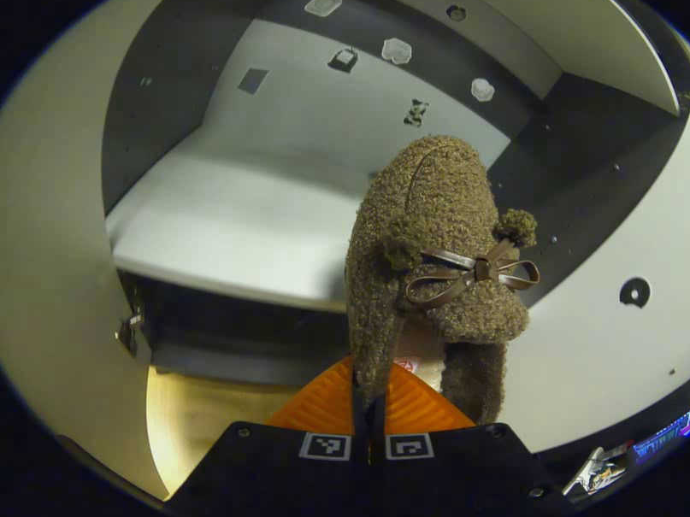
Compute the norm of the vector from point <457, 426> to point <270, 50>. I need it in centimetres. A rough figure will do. roughly 42 cm
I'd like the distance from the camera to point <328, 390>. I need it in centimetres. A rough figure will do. roughly 11 cm
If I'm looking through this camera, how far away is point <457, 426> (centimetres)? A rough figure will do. roughly 7 cm
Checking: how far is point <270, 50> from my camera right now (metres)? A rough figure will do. roughly 0.24 m
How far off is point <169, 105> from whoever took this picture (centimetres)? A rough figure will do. roughly 16 cm
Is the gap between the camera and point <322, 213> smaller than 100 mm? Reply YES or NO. NO
